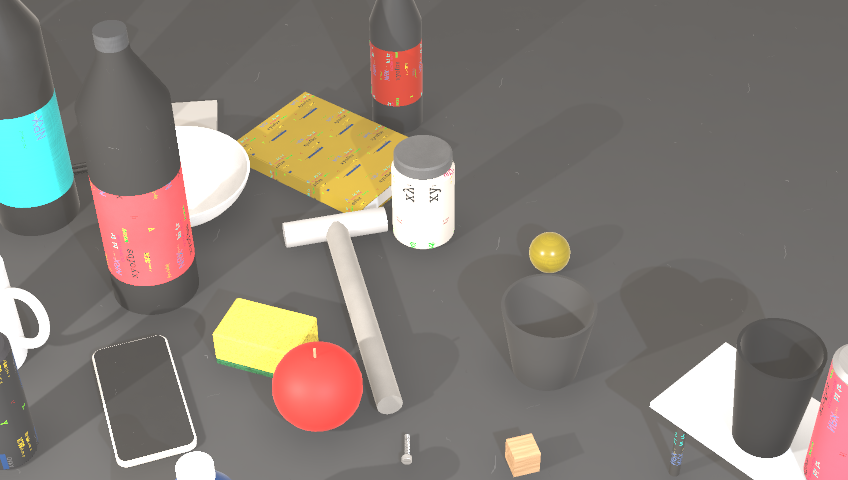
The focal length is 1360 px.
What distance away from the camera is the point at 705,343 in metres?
1.35

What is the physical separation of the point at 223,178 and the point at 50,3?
19.13 inches

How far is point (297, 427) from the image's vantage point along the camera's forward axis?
4.096ft

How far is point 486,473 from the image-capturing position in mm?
1226

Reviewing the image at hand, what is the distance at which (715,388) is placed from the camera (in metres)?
1.20

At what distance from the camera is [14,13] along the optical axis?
1.33m

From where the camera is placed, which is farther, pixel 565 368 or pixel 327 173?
pixel 327 173

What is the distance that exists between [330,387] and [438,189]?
0.28 meters

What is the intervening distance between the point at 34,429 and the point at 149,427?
0.10 m

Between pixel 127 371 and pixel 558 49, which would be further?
pixel 558 49

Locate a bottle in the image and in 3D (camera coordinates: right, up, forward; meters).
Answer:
(136, 177), at (-0.267, 0.058, 1.269)

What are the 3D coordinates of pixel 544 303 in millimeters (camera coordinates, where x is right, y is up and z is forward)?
(116, -61, 1319)

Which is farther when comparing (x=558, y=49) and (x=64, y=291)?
(x=558, y=49)

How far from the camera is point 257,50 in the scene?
1.75 m

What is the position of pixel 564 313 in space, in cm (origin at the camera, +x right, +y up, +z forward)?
(13.6, -7.1, 131.9)

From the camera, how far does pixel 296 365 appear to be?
1226mm

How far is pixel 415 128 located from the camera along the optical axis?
5.311 ft

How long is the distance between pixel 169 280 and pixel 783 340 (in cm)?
60.2

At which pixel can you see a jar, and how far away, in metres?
[423,192], 1.398 metres
